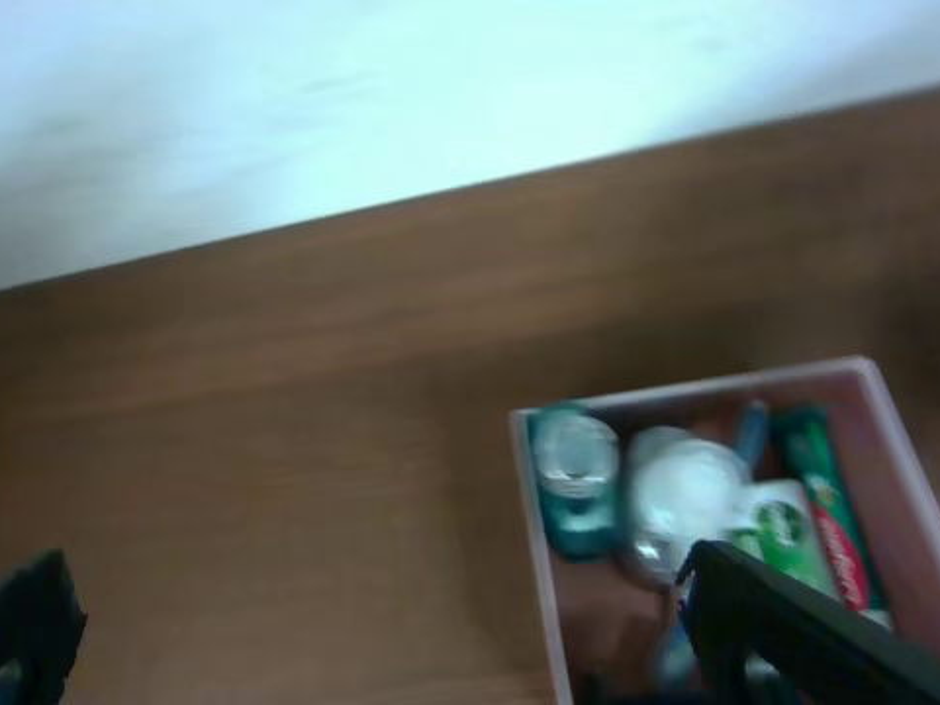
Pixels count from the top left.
Measured against the claw, the teal can at (570, 478) lies right.
The teal can at (570, 478) lies ahead of the gripper tips, along the gripper axis, by 16.0 cm.
